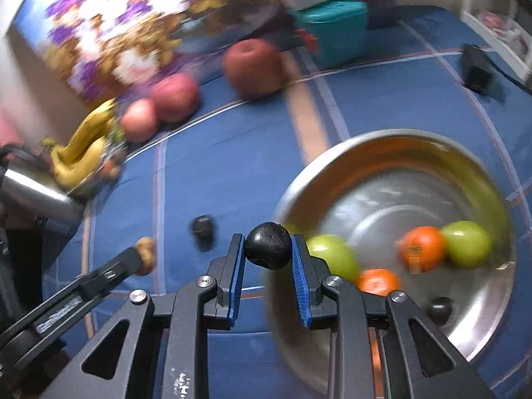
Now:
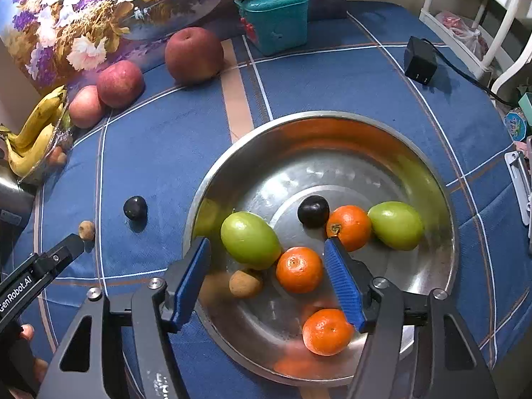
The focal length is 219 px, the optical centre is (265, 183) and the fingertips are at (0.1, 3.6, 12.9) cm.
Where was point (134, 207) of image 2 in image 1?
[204, 227]
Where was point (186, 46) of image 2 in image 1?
[247, 60]
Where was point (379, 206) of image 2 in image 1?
[451, 226]
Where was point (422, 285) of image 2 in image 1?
[483, 304]
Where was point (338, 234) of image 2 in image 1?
[419, 256]
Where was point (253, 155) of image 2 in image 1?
[332, 175]
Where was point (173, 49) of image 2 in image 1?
[233, 62]
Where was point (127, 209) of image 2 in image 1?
[196, 228]
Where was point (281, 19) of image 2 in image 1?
[342, 31]
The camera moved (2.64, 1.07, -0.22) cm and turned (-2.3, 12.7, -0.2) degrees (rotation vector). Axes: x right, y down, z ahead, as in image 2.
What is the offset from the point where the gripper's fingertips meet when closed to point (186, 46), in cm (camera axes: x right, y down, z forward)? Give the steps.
Same point in image 1: (247, 60)
Lens distortion: too large to triangulate
Depth ≈ 20.9 cm
Right of the camera ≈ -9.4 cm
Down from the camera ≈ -16.2 cm
Offset = (right, down, depth) - fingertips = (-9.4, -16.2, 20.9) - (0.1, 3.6, 12.9) = (-9.5, -19.8, 8.0) cm
Would the fingertips close on that exact spot? no
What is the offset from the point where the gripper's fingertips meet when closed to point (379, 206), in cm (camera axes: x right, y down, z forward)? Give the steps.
Same point in image 1: (451, 226)
Lens distortion: too large to triangulate
Depth ≈ 16.1 cm
Right of the camera ≈ 9.3 cm
Down from the camera ≈ 1.8 cm
Offset = (right, down, depth) - fingertips = (9.3, 1.8, 16.1) - (0.1, 3.6, 12.9) = (9.2, -1.8, 3.2) cm
Would the fingertips close on that exact spot? no
